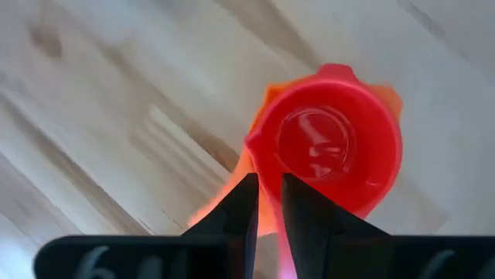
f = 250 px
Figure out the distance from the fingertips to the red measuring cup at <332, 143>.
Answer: 0.071 meters
